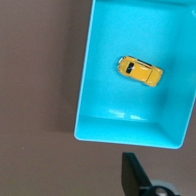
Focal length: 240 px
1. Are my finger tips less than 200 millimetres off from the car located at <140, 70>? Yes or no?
No
